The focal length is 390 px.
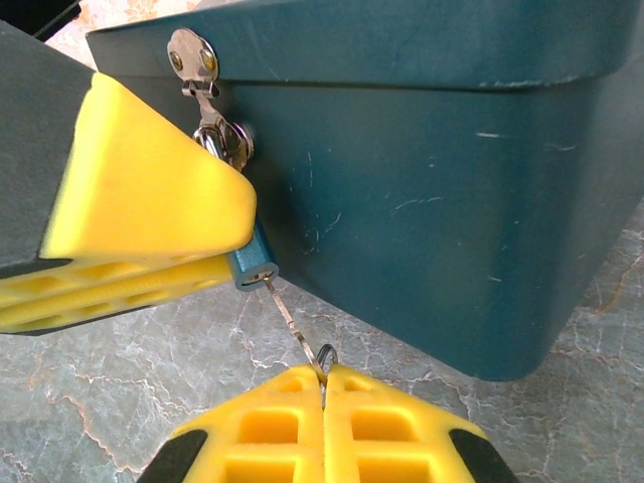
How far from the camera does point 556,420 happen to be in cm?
12.2

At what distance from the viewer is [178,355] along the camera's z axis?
21.5cm

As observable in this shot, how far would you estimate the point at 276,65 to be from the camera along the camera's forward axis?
7.9cm

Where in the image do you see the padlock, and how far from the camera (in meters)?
[252, 268], 0.087 meters

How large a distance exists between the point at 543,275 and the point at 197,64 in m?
0.09

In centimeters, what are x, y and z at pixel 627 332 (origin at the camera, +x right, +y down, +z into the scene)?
(9.7, 3.0, 12.6)

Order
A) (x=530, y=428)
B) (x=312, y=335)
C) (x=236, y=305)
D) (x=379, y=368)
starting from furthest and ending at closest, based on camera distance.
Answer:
1. (x=236, y=305)
2. (x=312, y=335)
3. (x=379, y=368)
4. (x=530, y=428)

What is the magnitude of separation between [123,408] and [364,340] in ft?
0.47

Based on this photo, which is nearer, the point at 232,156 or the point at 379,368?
the point at 232,156

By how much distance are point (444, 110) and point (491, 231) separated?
2.2cm

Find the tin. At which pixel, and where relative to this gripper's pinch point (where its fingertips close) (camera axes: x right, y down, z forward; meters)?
[433, 181], offset (0.018, -0.045, -0.025)

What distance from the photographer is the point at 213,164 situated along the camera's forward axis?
0.08 metres

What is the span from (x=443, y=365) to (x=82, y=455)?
197 mm

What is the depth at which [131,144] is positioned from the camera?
7.3 cm

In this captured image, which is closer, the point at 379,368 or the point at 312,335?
the point at 379,368

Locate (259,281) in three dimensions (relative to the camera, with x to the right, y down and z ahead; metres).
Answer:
(-0.017, 0.011, 0.099)

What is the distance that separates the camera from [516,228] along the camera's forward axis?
0.208 feet

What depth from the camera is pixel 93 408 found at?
0.22 m

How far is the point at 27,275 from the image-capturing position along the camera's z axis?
0.07 metres

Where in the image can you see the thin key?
[288, 314]
